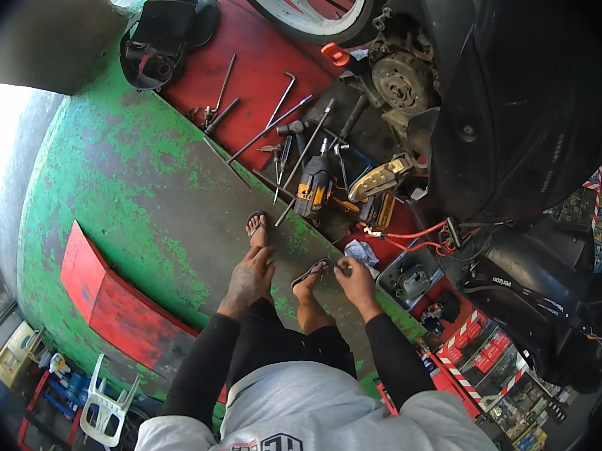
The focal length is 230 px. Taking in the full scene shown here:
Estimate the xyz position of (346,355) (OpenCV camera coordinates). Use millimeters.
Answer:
(132, 375, 584)

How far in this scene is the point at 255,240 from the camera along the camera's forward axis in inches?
44.98

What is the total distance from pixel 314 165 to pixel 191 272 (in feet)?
3.25

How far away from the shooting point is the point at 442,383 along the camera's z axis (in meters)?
1.21

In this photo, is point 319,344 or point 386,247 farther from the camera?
point 386,247

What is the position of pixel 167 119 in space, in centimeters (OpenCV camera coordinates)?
(-66.0, -53.3, 92.1)

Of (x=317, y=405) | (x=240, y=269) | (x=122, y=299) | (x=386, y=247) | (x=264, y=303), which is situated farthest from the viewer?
(x=122, y=299)

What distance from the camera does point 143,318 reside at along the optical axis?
3.346ft

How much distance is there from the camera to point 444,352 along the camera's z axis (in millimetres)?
1465

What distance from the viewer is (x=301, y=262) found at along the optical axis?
51.39 inches

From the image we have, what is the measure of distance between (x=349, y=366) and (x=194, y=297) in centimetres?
104.6

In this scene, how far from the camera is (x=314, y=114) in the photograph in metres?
0.59

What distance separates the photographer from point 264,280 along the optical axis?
495 mm

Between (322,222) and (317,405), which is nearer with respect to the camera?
(317,405)

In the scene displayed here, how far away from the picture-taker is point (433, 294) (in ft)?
2.89

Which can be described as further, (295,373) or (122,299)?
(122,299)

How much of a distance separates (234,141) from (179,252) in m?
0.82

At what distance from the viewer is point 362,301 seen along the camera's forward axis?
504mm

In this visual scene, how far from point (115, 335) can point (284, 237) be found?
4.279ft

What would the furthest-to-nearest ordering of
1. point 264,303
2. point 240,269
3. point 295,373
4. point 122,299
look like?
point 122,299 → point 264,303 → point 240,269 → point 295,373

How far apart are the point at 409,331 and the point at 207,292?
5.318 feet

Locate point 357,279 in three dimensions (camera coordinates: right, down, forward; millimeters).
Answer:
(135, 129, 533)

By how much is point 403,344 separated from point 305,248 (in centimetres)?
89.9
